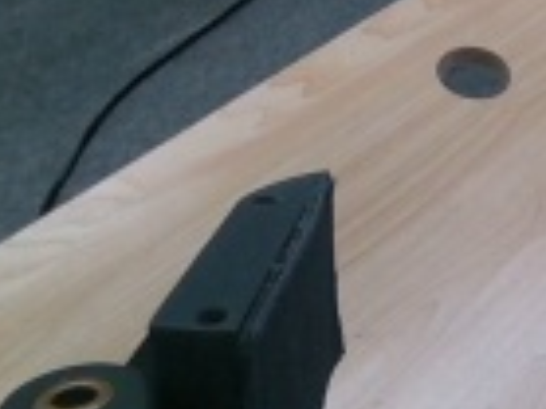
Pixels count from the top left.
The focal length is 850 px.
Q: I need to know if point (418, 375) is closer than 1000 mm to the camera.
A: yes
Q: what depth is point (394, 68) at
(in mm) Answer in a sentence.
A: It's about 555 mm away.
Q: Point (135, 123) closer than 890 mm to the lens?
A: no
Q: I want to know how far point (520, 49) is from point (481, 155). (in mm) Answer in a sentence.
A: That's roughly 103 mm.
